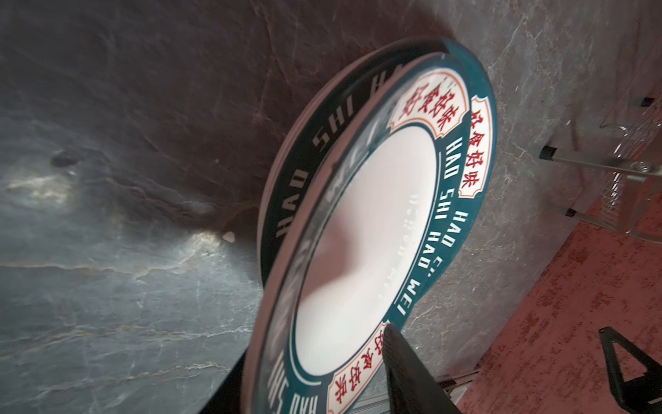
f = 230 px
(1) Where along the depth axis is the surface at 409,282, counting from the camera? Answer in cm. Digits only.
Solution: 18.4
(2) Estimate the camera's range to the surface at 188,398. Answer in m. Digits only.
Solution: 0.151
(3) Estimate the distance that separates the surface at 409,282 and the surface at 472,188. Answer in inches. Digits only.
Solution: 3.3
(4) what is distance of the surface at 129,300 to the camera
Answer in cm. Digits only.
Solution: 10.9
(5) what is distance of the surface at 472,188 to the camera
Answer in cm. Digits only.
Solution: 18.1
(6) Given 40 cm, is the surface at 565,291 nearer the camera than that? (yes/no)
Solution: no
